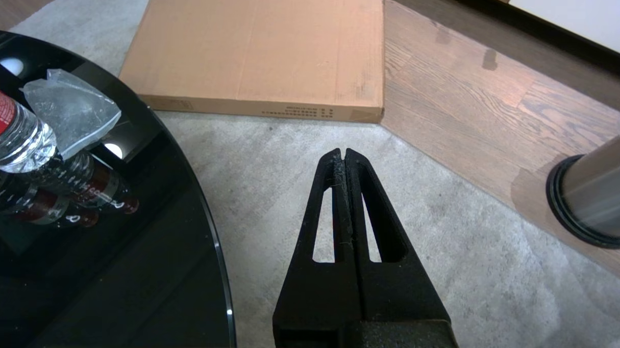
The depth at pixel (439, 5) is 107.7 centimetres.
Looking through the camera, pixel (338, 98) is about 84.7 centimetres away.
From where the picture was taken, pixel (381, 165) is about 84.0 centimetres away.
Taking depth into account, pixel (569, 275) and pixel (522, 100) are 47.3 centimetres apart.
From where the picture was taken, pixel (522, 100) is about 91.2 centimetres away.
The camera is separated from pixel (53, 38) by 106.0 centimetres.
Between pixel (57, 53) and pixel (569, 275), the one lying at greater depth is pixel (569, 275).
